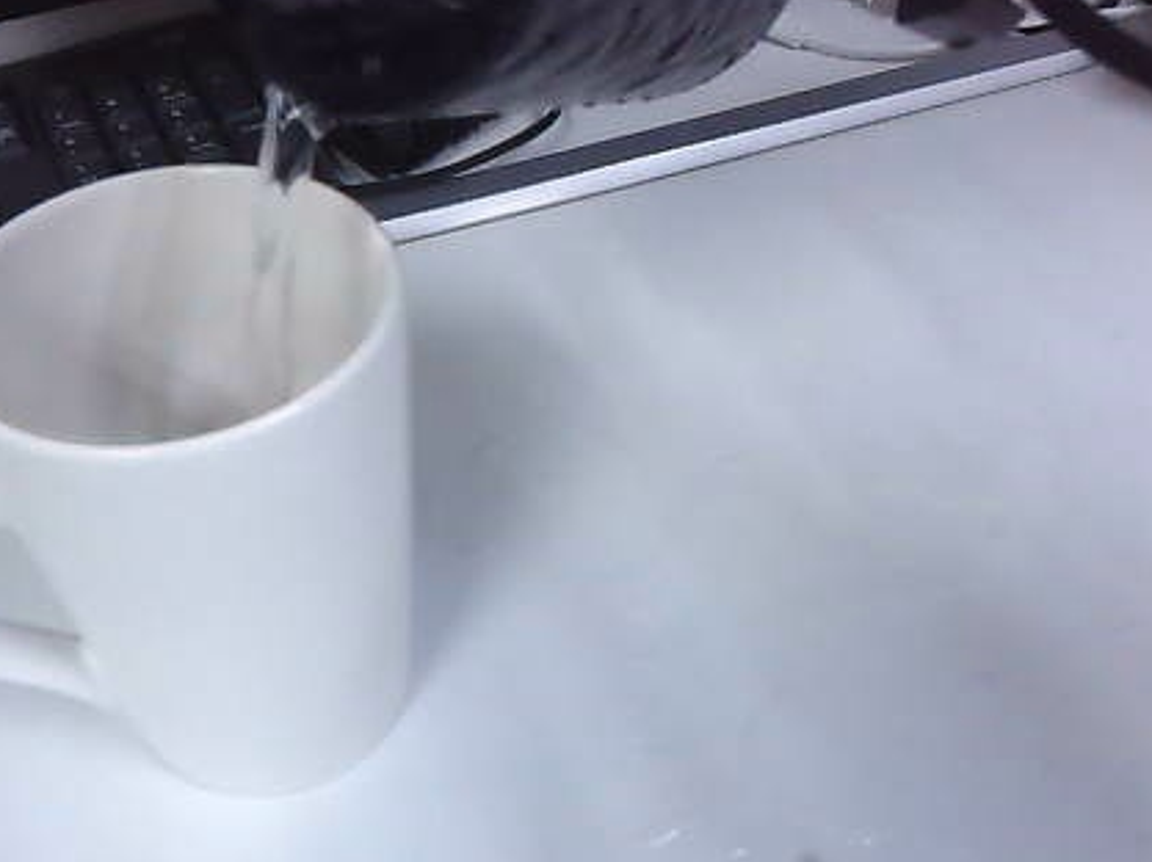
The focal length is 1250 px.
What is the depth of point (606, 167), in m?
0.450
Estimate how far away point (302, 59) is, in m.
0.201
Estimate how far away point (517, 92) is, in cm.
20.5
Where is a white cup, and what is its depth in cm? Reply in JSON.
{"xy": [211, 501], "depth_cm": 20.9}
